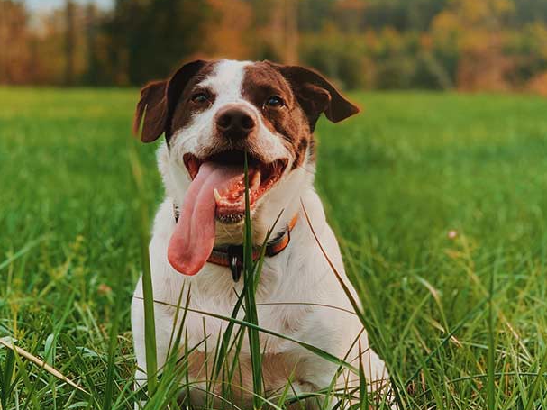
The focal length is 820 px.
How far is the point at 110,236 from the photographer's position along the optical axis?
13.7 ft

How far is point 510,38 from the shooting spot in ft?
145

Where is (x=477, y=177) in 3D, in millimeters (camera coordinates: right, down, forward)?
(2127, -282, 8725)

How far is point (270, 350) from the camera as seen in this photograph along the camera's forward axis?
7.39 ft

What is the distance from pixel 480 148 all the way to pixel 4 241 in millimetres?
9319

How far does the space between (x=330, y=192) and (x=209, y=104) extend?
164 inches

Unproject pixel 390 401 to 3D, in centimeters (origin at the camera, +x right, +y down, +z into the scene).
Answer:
(32, 54, 228)

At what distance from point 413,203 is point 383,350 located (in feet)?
13.9

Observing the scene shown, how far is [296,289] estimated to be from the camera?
2294 millimetres

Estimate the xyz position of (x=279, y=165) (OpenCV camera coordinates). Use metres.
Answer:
(0.02, -0.11, 2.34)

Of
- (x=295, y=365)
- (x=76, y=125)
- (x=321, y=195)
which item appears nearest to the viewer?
(x=295, y=365)

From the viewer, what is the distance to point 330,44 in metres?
42.2

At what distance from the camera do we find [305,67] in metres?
2.62

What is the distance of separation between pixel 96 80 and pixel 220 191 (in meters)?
36.1

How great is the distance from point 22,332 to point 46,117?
13.8 m

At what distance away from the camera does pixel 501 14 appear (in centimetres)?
4438

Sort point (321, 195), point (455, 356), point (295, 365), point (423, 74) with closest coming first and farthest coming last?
point (295, 365) < point (455, 356) < point (321, 195) < point (423, 74)

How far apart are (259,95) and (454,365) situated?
3.32 feet

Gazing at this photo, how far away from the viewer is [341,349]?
2.29 m

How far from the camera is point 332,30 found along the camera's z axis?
43.9m

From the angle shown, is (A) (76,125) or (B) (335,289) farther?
(A) (76,125)

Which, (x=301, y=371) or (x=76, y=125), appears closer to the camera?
(x=301, y=371)

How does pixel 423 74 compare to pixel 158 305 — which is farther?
pixel 423 74
